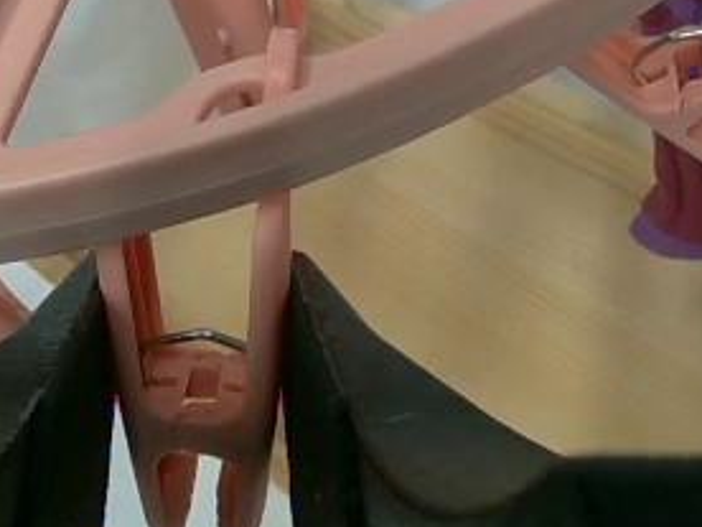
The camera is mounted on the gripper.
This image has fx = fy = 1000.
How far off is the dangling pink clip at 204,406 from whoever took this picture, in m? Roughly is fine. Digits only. 0.13
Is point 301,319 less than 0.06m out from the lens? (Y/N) N
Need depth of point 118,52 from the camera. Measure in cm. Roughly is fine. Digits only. 51
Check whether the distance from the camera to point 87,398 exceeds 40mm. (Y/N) Y
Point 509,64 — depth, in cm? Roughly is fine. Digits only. 11
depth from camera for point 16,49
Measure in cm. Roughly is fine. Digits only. 11
